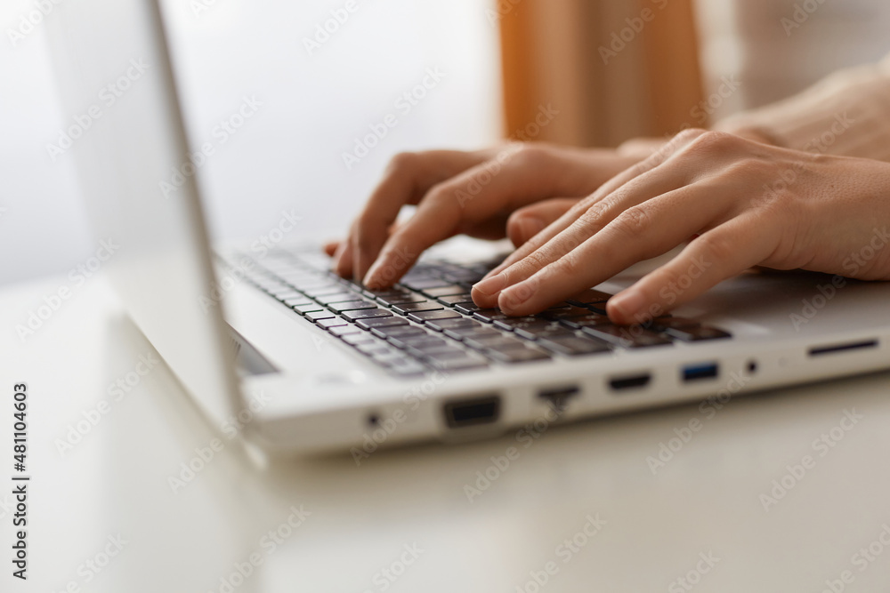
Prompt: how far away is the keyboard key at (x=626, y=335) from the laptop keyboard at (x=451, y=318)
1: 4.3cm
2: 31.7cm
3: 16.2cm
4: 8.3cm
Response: 4: 8.3cm

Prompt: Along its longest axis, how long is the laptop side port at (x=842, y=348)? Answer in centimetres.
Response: 2.4cm

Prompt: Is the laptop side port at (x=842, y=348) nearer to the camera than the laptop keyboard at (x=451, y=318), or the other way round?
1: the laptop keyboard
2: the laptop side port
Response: 2: the laptop side port

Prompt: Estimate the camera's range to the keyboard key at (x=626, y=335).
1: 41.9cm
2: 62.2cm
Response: 1: 41.9cm

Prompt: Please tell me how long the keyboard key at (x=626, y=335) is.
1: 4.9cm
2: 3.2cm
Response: 2: 3.2cm

